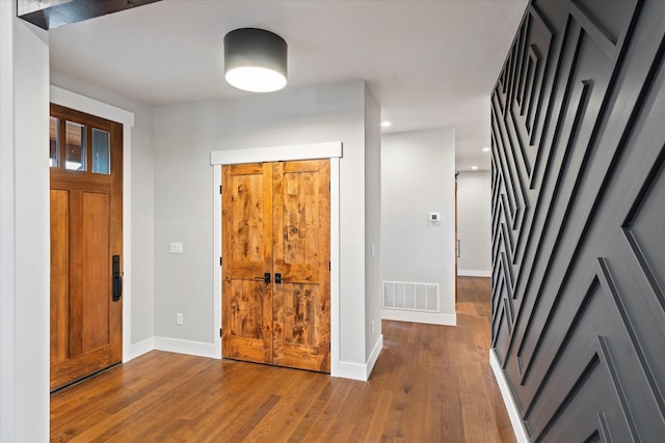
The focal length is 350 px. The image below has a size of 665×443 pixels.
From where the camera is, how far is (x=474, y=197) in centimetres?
888

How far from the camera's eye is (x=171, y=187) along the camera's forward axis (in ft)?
12.7

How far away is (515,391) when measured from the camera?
7.92ft

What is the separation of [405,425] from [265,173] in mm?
2464

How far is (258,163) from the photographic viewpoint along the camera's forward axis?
137 inches

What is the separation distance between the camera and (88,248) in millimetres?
3238

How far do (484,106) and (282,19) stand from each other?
2627 mm

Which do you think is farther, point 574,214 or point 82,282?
point 82,282

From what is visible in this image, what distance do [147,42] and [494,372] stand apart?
156 inches

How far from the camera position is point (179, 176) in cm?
384

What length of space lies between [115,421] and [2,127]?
6.87 feet

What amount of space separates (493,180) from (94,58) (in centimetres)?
366

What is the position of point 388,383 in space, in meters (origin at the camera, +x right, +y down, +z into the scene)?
(0.49, 1.43, 3.06)

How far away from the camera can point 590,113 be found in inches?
48.9

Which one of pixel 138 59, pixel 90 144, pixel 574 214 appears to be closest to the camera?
pixel 574 214

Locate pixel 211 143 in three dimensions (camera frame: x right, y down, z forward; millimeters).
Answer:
(-1297, -835, 3719)

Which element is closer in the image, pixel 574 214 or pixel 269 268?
pixel 574 214

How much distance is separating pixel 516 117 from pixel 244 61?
1895 millimetres

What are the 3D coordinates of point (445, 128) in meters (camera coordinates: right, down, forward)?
(1.57, -1.30, 4.82)

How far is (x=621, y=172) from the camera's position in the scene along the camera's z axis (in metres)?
1.02

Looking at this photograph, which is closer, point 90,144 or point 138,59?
point 138,59

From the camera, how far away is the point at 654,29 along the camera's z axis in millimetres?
870

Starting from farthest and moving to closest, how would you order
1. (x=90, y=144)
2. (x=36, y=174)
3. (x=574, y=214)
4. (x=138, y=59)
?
(x=90, y=144)
(x=138, y=59)
(x=36, y=174)
(x=574, y=214)
